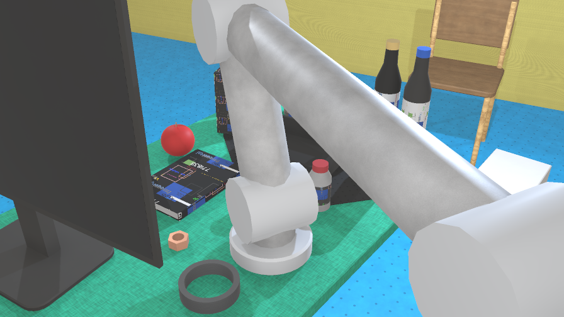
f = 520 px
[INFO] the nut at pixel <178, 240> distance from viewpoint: 0.925 metres
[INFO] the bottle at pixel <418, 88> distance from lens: 1.146 metres
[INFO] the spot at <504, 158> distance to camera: 2.461 metres
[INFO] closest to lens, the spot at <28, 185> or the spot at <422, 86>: the spot at <28, 185>
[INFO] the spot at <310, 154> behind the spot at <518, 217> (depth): 0.826 metres
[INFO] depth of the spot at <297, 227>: 0.858 metres
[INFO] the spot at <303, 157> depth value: 1.172 metres
